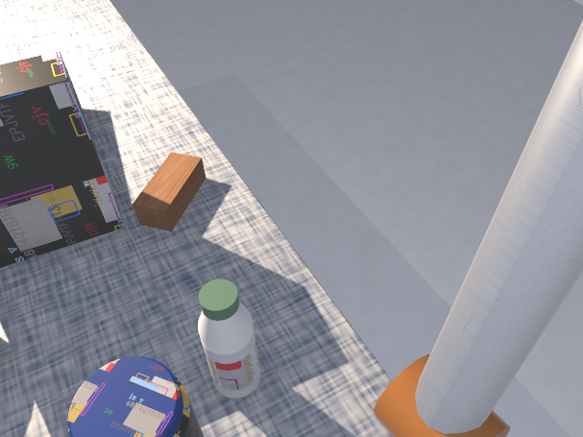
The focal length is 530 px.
What is the depth value of the bottle at pixel (228,339) (inches)? Answer: Approximately 16.4 inches.
hey which is further back, the block at pixel (169,191) or the spot at pixel (36,175) Answer: The block at pixel (169,191).
which is deeper the spot at pixel (559,123) or the spot at pixel (74,370) Answer: The spot at pixel (74,370).
Range to the spot at pixel (194,436) (inches)? Answer: Approximately 14.0 inches.
Answer this for the image: the spot at pixel (206,329) closer to the camera than the spot at pixel (439,250)? Answer yes or no. Answer: Yes.
How far back from the lens is the spot at pixel (229,295) (inches)? Answer: Approximately 16.0 inches.
how far the spot at pixel (194,436) from the bottle at pixel (228,339)
Report lengths in inches. Answer: Approximately 3.2 inches.
For the log: distance between the block at pixel (169,191) and the spot at pixel (229,295) (inches)? Answer: Approximately 10.3 inches.
